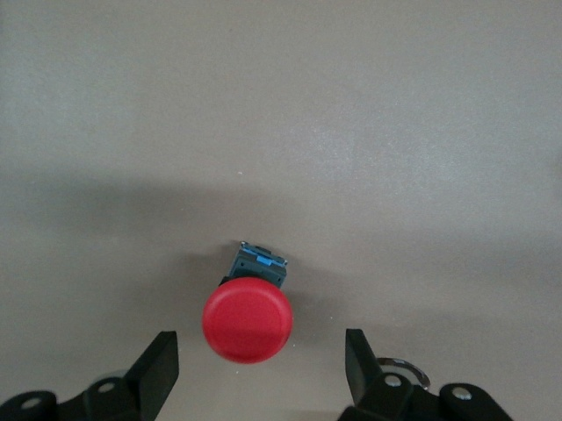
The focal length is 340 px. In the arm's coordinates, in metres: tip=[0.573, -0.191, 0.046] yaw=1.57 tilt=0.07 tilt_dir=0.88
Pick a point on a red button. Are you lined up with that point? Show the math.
Red button: pixel (247, 321)
Spot straight below the gripper: (262, 342)
Offset right in the picture ≈ -0.006 m
Offset up in the picture ≈ 0.012 m
Picture right, in the arm's axes = (cos(yaw), sin(yaw)) = (cos(1.57), sin(1.57)) = (0.001, 1.000)
Picture up, in the arm's axes = (-sin(yaw), cos(yaw)) = (-1.000, 0.001)
Move = offset right * picture right + offset up * picture up = -0.006 * (0.001, 1.000) + 0.012 * (-1.000, 0.001) = (-0.012, -0.006) m
New position = tip + move = (0.573, -0.191) + (-0.012, -0.006) = (0.561, -0.197) m
Length of the move = sqrt((-0.012)^2 + (-0.006)^2) = 0.013 m
Lined up (within 0.02 m)? 0.013 < 0.02, so yes
